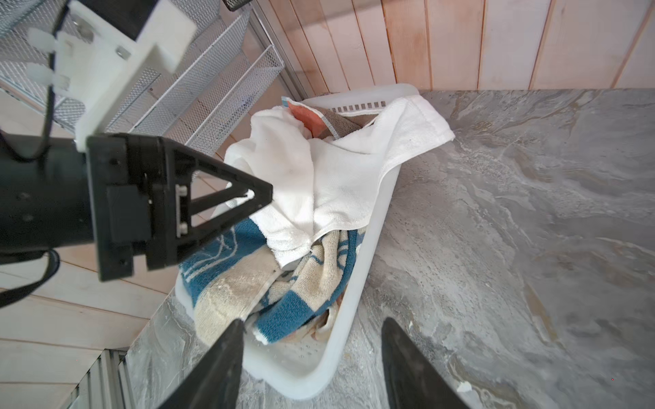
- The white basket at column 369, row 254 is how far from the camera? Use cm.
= 21
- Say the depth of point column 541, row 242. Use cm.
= 23
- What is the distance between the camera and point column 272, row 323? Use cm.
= 22
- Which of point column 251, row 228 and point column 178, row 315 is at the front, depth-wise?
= point column 251, row 228
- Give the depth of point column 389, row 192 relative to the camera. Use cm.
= 23
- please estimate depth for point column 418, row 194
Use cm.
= 33
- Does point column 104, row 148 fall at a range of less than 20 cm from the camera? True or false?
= True
